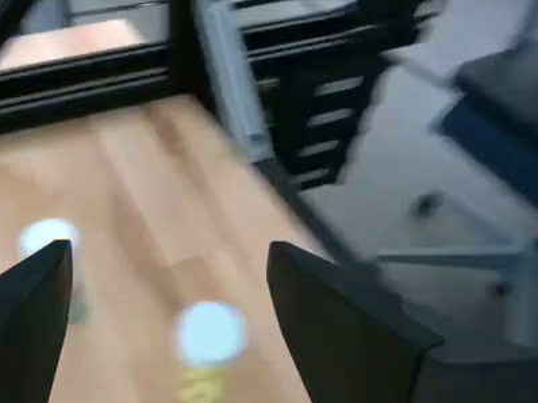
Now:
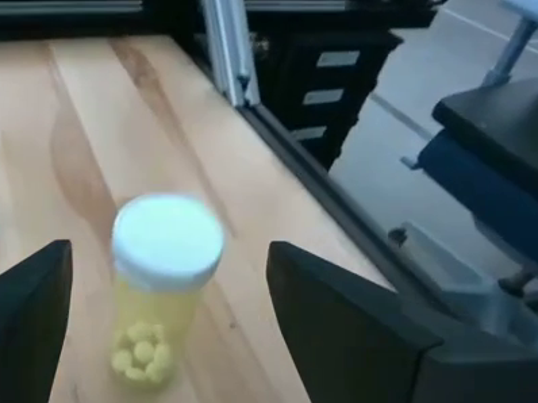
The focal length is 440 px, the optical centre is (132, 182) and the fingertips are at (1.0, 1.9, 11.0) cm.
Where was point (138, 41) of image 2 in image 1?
[165, 105]
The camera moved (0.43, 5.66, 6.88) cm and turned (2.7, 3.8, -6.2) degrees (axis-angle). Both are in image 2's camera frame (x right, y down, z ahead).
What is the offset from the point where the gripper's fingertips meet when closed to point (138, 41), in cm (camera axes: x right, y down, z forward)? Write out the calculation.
Same point in image 1: (165, 105)
Lens distortion: small
Corrected for the turn = (165, 105) rotated by (-2.7, -3.8, 6.2) degrees = (143, 129)
Parallax in y = 129 - 41 = 88 px
Pixels from centre = 129 - 182 = -53 px
Depth = (focal length * move down - pixels from centre * move ahead) / parallax = (440 * 5.66 - (-53) * 6.88) / 88 = (2490.4 - (-364.64)) / 88 = 2855.04 / 88 = 32.4 cm
Right of the camera = (x - centre x) * depth / focal length = (138 - 132) * 32.4 / 440 = 0.4 cm
Down from the camera = (y - centre y) * depth / focal length = (41 - 182) * 32.4 / 440 = -10.4 cm
From the fingertips = (right, down, depth) - fingertips = (0.4, -10.4, 32.4) - (1.0, 1.9, 11.0) = (-0.6, -12.3, 21.4) cm
Is that point where the fingertips would close? no
